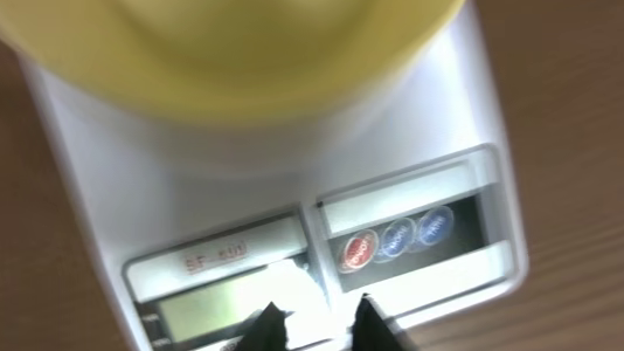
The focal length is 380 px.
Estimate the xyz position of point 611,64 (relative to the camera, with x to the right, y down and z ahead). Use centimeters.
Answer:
(13.3, -4.9, 16.5)

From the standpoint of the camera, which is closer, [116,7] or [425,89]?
[116,7]

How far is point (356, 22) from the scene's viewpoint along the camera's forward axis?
112mm

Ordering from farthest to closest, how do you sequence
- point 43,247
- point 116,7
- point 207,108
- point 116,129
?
point 43,247 → point 116,129 → point 116,7 → point 207,108

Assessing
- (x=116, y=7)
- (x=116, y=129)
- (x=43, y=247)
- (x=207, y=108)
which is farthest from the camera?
(x=43, y=247)

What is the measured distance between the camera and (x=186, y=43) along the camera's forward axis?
11.3cm

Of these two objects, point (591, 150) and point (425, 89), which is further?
point (591, 150)

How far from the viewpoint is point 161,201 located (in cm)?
13.2

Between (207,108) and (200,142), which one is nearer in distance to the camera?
(207,108)

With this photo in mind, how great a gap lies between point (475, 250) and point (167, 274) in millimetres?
116

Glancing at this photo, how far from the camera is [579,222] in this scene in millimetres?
166

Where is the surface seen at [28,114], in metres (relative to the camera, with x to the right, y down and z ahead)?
(-0.111, -0.024, 0.151)

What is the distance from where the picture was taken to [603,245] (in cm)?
16.7

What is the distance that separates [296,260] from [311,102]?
7.7 cm

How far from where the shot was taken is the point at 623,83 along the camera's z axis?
0.17 meters

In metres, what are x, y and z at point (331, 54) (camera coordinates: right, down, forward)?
(0.006, -0.035, 0.110)

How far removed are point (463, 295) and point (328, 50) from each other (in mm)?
107

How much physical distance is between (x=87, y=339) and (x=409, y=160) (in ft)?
0.48

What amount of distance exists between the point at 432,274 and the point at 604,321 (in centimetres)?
9.6

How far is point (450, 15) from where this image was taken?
0.08m

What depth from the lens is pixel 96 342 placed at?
0.507 ft

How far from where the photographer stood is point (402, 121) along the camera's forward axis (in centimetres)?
13.7

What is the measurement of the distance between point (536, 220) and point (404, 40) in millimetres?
125
